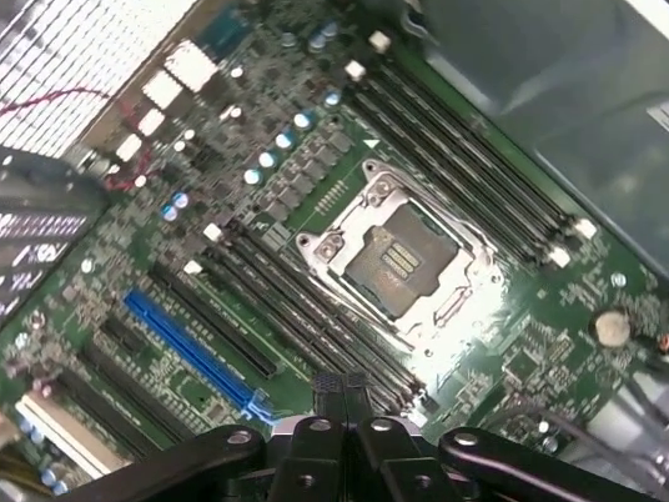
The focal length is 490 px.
Give me the depth of the vent grille seen at (70, 34).
A. 32.7 cm B. 60.0 cm C. 17.8 cm D. 9.7 cm
C.
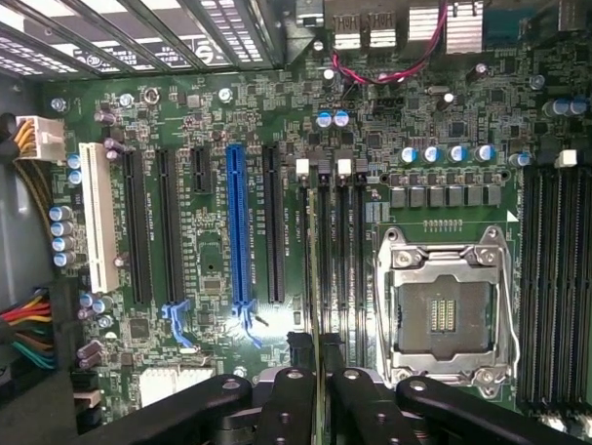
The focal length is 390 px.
Give me the depth of the processor socket seen at (441, 310).
A. 88.7 cm B. 22.0 cm C. 44.2 cm D. 178.0 cm
B.
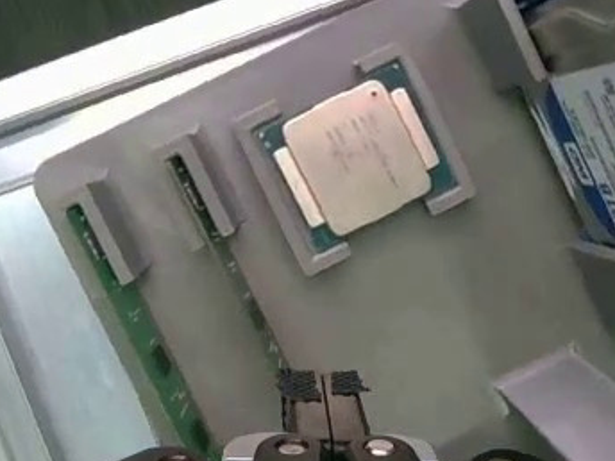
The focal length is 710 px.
Give me the depth of the silver processor chip seen at (353, 156).
A. 6.5 cm B. 23.4 cm C. 3.5 cm D. 12.4 cm
B.
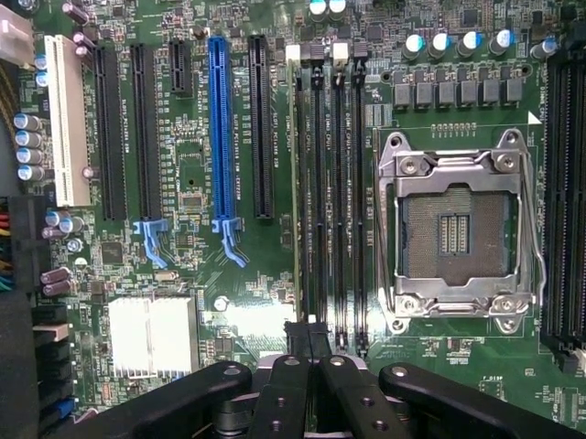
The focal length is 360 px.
Give me the depth of the spot at pixel (385, 203).
A. 49.3 cm B. 11.1 cm C. 30.0 cm D. 18.3 cm
D.
